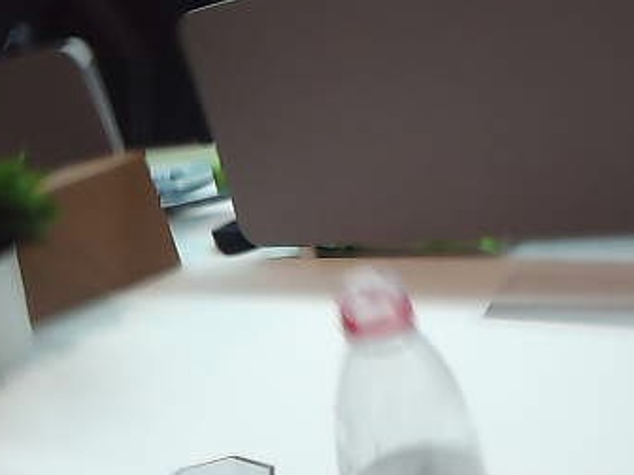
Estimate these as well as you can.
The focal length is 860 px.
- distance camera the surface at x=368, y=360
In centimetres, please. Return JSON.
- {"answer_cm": 36.6}
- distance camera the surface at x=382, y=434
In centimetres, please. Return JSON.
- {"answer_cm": 36.0}
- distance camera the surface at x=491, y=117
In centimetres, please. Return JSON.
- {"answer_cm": 87.0}
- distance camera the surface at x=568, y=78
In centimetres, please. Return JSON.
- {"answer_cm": 80.3}
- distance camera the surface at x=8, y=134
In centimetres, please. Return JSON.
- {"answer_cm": 147.5}
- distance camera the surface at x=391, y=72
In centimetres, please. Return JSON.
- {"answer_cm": 90.9}
